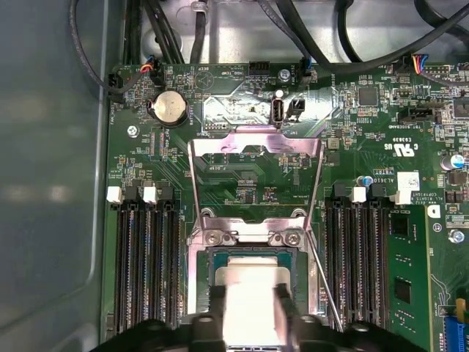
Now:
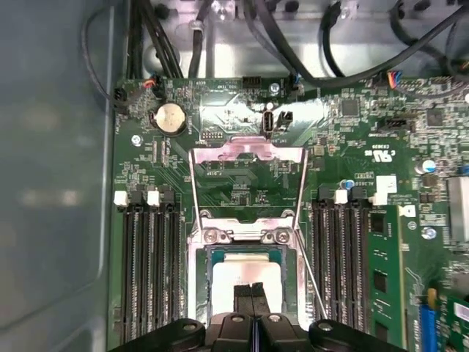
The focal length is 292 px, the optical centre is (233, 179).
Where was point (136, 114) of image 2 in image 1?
[133, 103]
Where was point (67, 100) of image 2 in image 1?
[52, 84]
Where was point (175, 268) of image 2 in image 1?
[174, 271]
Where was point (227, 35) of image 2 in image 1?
[233, 18]
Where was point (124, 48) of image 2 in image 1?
[121, 32]
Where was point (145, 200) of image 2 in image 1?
[141, 197]
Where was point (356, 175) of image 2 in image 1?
[374, 171]
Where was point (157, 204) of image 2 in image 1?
[154, 201]
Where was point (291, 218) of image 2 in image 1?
[302, 218]
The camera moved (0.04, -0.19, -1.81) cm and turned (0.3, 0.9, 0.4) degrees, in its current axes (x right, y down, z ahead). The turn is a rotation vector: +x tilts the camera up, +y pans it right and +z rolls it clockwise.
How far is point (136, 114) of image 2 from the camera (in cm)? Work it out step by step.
Match in image 1: (133, 103)
Lens distortion: small
With the camera's turn undone = (133, 103) rotated by (-0.3, -0.9, -0.4) degrees = (127, 105)
Parallax in x = 127 − 136 = -9 px, too small to triangulate
Estimated depth ≈ 20.2 cm
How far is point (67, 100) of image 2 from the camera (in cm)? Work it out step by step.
Match in image 1: (52, 84)
Lens distortion: small
With the camera's turn undone = (52, 84) rotated by (-0.3, -0.9, -0.4) degrees = (45, 86)
Parallax in x = 45 − 67 = -22 px
Pixels from centre = 45 − 233 = -188 px
Depth = (focal length × move right − pixels from centre × move ahead) ÷ parallax = (292 × 0.04 − (-188) × (-1.81)) ÷ (-22) = (11.68 − 340.28) ÷ (-22) = -328.6 ÷ (-22) = 14.9 cm
